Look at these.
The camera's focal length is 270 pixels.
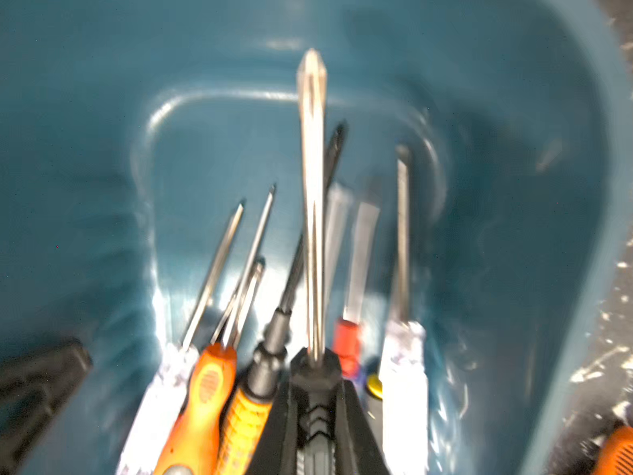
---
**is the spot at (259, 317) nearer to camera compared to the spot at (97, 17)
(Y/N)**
N

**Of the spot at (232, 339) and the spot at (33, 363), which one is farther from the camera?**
spot at (232, 339)

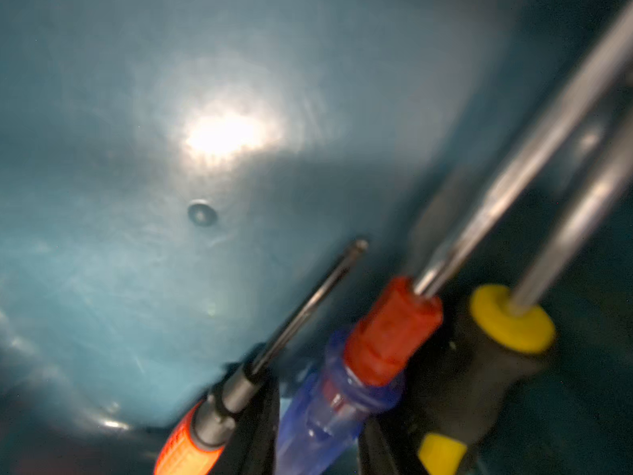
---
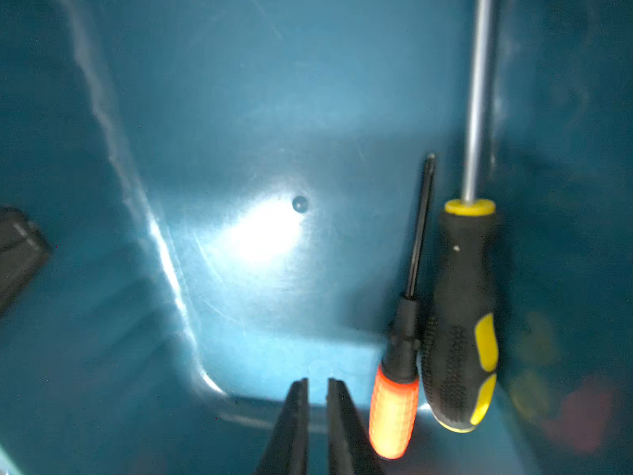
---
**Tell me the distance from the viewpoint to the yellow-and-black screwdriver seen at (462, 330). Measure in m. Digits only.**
0.097

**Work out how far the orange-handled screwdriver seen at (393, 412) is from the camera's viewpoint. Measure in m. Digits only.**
0.117

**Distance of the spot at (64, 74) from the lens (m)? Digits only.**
0.084

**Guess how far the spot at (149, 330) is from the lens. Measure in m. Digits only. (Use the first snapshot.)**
0.144

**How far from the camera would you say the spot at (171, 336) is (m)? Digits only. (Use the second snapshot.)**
0.091

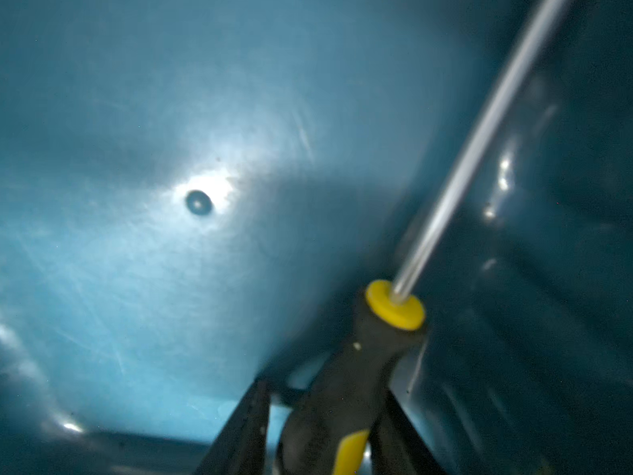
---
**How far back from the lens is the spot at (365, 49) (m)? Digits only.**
0.058

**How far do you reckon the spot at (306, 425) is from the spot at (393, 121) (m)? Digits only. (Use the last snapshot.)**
0.077

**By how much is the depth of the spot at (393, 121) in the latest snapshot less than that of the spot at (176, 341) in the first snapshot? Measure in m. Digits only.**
0.088

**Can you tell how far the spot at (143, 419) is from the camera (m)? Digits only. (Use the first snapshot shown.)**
0.136

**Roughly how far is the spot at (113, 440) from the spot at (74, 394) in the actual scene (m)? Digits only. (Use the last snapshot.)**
0.024

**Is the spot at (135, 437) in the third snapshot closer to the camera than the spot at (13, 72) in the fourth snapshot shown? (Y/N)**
N

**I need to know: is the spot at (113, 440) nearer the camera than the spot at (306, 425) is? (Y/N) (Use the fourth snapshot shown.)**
N

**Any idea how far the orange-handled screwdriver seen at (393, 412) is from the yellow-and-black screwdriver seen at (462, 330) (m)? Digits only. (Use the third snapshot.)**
0.049

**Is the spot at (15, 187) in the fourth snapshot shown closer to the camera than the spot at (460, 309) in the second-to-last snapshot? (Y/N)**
Y

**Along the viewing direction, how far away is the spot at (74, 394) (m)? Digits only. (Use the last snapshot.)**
0.104

